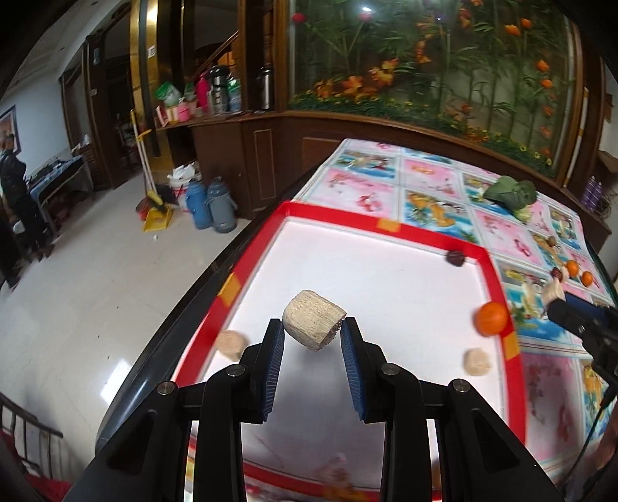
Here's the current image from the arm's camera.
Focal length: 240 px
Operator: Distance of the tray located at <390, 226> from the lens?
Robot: about 266 mm
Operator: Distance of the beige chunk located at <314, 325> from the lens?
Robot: about 112 mm
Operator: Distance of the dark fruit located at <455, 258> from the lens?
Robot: about 249 mm
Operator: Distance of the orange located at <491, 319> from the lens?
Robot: about 170 mm
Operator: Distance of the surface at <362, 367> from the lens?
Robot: about 81 mm
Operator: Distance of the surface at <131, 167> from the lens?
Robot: about 2540 mm
